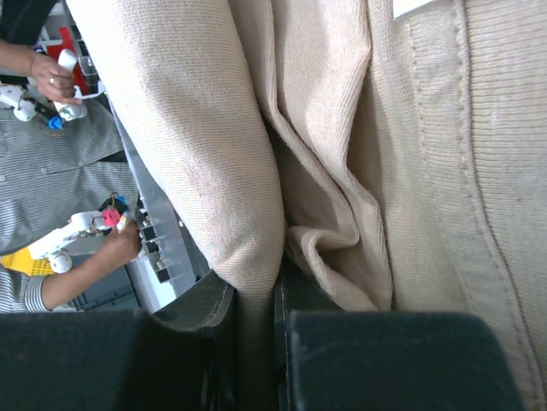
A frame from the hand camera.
How much farther from the viewer is the spot at pixel [266, 55] than the spot at pixel [481, 90], in centimeters? Answer in a sentence.
Answer: Taking the spot at pixel [481, 90] as the reference, the spot at pixel [266, 55] is farther away by 3.6 cm.
From where this photo was taken, how far away is the spot at pixel [301, 219], in centimeters? Answer in a sentence.
Answer: The camera is separated from the spot at pixel [301, 219] by 12.4 cm.
Has the spot at pixel [209, 44] got more than 3.8 cm of space between it and the camera?
Answer: yes
Quick one: the spot at pixel [314, 79] or the spot at pixel [176, 258], which is farther out from the camera? Answer in a sentence.
Answer: Of the two, the spot at pixel [176, 258] and the spot at pixel [314, 79], the farther is the spot at pixel [176, 258].
